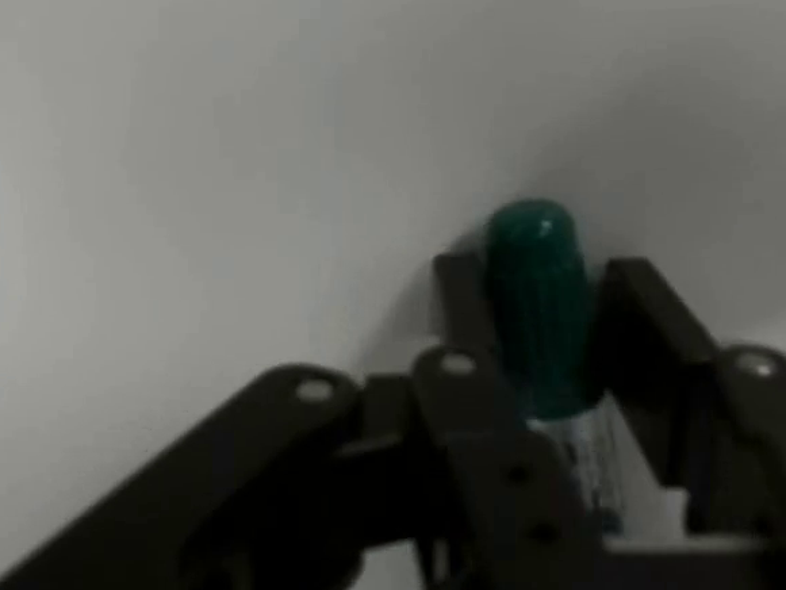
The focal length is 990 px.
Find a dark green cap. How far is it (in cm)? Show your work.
Location: (535, 265)
Opposite edges: (519, 200), (566, 417)
Size in the image = √((566 - 519)² + (417 - 200)²) = 222 px
Actual size ≈ 3.8 cm
Depth = focal length × actual size / size in the image = 990 × 3.8 / 222 = 16.9 cm
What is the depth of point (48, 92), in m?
0.17
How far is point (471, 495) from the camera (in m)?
0.09
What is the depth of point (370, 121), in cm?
16.5
